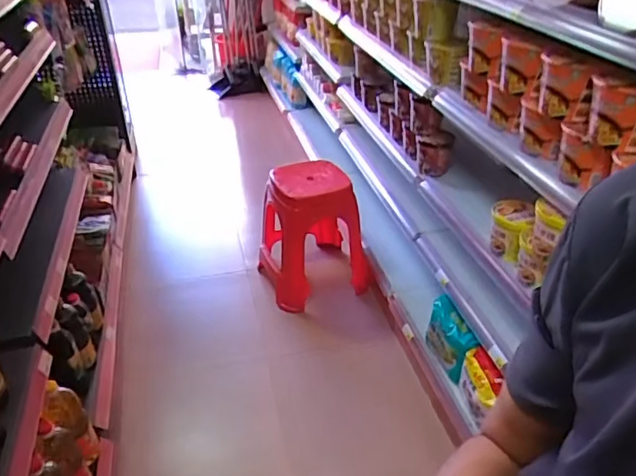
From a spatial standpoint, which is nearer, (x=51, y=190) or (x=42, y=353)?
(x=42, y=353)

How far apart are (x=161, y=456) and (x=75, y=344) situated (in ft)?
1.288

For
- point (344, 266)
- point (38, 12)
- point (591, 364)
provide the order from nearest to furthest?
point (591, 364) < point (38, 12) < point (344, 266)

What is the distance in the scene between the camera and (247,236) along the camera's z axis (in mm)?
2212

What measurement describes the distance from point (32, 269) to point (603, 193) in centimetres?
126.2

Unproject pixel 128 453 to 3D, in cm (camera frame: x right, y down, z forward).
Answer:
(-49.7, 56.6, 142.2)

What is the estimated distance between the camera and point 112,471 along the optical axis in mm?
1340

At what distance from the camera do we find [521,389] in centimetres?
36.5

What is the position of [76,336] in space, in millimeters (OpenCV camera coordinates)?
(-631, 258, 1414)

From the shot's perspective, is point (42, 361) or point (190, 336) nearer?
point (42, 361)

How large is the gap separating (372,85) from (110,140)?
43.94 inches

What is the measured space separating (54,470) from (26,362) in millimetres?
221

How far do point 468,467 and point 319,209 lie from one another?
144.1 cm

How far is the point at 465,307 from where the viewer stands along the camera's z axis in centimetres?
146.2

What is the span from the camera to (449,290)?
1502 millimetres

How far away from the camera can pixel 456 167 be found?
5.276 ft

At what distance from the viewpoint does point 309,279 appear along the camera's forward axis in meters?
2.021

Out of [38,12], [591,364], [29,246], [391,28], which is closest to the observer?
[591,364]

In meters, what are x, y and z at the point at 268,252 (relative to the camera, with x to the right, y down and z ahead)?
(-0.181, 0.052, 1.981)

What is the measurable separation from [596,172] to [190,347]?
1.307 meters

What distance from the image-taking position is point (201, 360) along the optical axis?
5.725 ft

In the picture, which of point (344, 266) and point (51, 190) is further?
point (344, 266)

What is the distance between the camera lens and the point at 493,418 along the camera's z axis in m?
0.414
